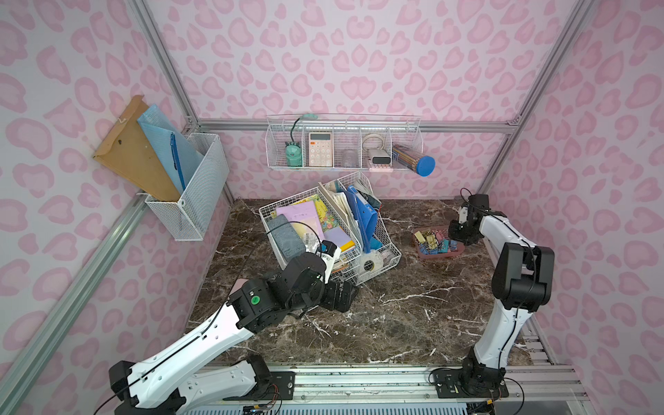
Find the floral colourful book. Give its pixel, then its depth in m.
(326, 220), 0.881 m
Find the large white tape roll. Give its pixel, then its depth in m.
(377, 259), 0.949 m
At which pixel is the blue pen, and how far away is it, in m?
(177, 164), 0.689 m
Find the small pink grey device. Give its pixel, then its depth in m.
(379, 160), 0.908 m
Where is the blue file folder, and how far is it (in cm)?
(365, 215), 89.5 cm
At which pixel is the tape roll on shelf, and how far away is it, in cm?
(369, 135), 97.2 cm
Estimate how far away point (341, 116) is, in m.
0.964
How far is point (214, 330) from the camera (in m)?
0.424
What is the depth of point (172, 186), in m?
0.739
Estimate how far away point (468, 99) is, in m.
0.918
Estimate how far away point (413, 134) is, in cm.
97.7
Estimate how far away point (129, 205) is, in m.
0.679
